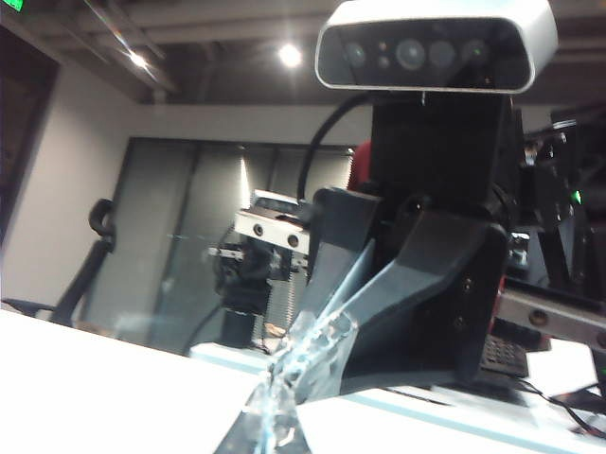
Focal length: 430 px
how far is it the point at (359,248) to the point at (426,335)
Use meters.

The distance is about 0.037m.

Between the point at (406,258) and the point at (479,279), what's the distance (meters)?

I get 0.024m.

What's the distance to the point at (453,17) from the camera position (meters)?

The camera is 0.110m from the point at (453,17).

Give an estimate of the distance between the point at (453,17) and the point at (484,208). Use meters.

That's roughly 0.056m.

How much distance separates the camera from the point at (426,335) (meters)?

The depth is 0.143m.

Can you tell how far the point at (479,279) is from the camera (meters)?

Around 0.133m.

